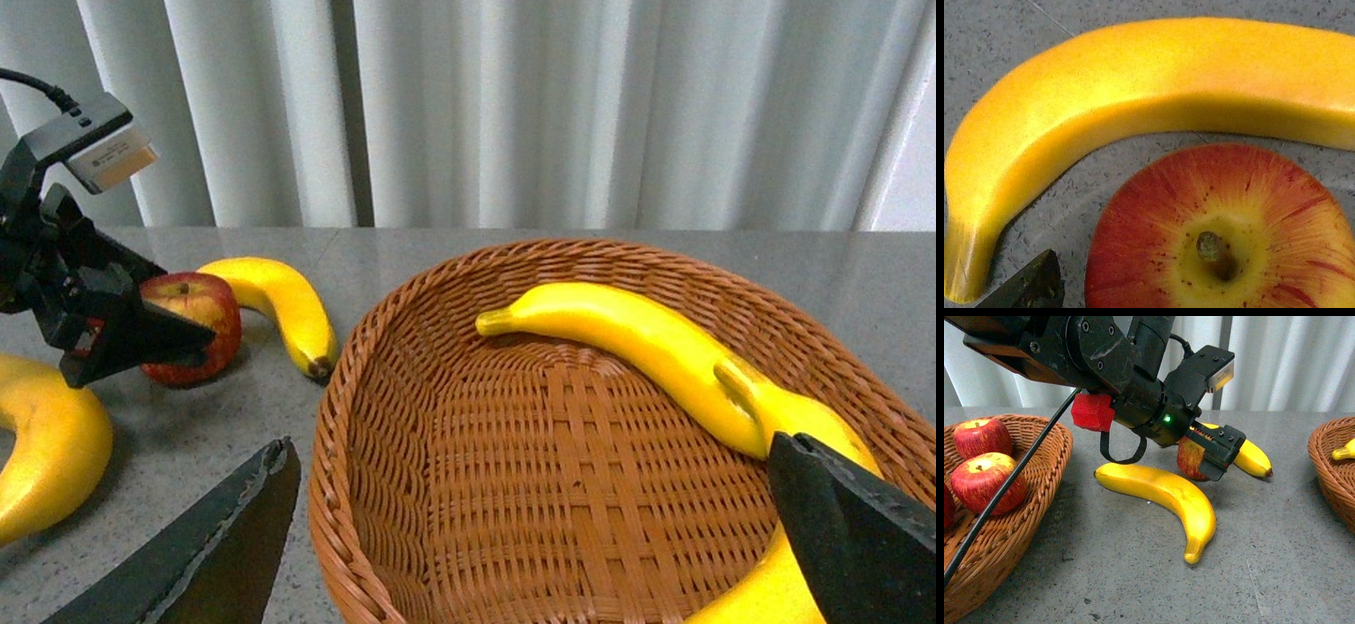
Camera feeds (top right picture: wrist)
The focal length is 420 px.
the red apple near (1225,276) distance from the yellow banana near (1200,92)	0.069 m
the red apple near (1225,276) or the yellow banana near (1200,92) farther away	The yellow banana
estimated depth of pixel (1019,219)	0.170 m
range to pixel (966,84)	0.206 m
Distance (pixel (966,84), pixel (1019,219))	0.077 m
measured depth of pixel (1039,291)	0.088 m
depth at pixel (1131,69)	0.145 m
depth difference (pixel (991,27) farther than pixel (1161,100))	0.077 m
